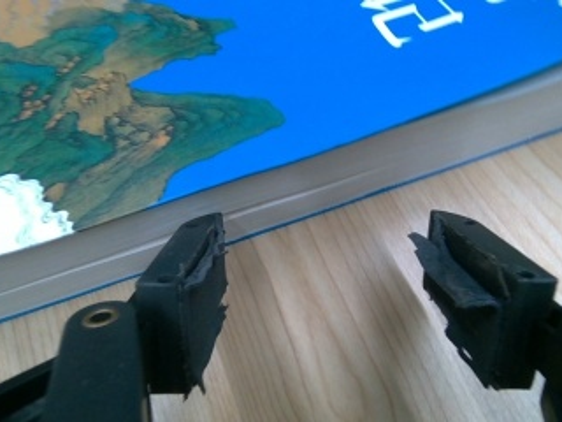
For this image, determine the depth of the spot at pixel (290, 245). The camera is 0.119 m from the spot at pixel (290, 245).
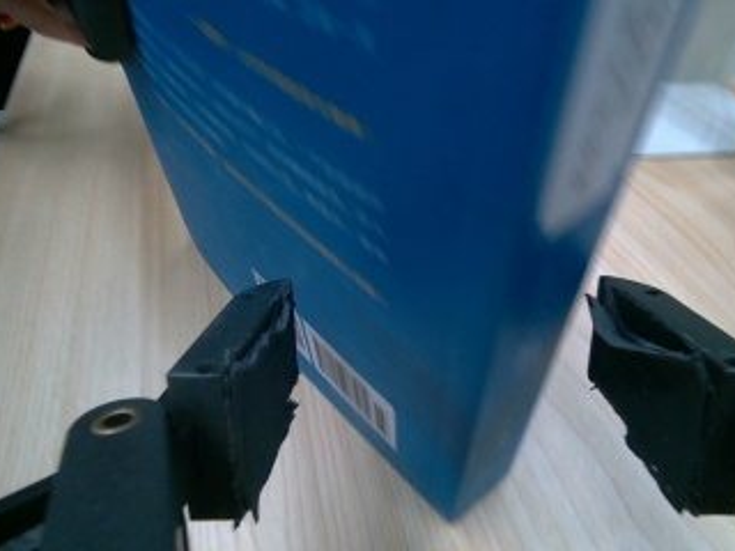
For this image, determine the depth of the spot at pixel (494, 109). The camera is 0.067 m from the spot at pixel (494, 109).
